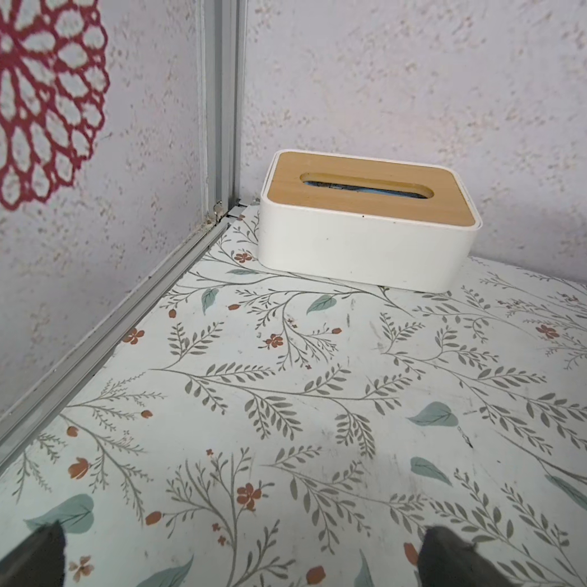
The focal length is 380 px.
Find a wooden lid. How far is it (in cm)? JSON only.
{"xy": [425, 180], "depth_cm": 34.9}
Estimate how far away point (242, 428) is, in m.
0.230
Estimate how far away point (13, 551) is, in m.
0.079
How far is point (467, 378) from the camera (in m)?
0.259
